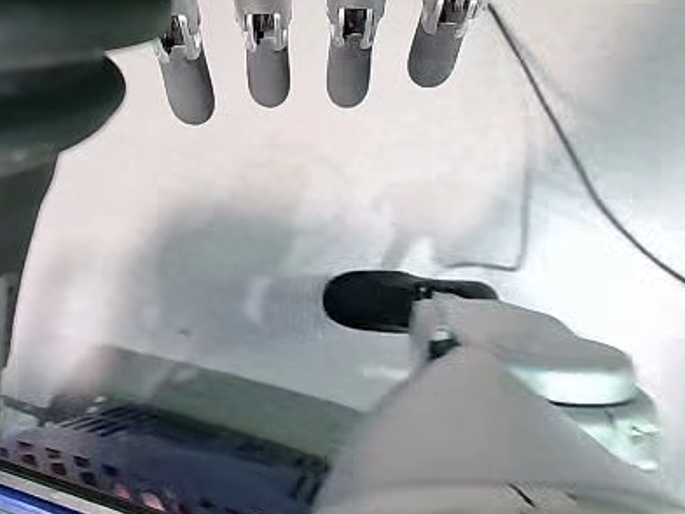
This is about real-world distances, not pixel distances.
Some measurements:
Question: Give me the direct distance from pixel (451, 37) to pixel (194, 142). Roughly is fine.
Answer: About 62 cm apart.

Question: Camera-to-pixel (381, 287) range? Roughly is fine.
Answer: Depth: 63 cm.

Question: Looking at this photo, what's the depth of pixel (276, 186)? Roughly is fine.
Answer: 71 cm from the camera.

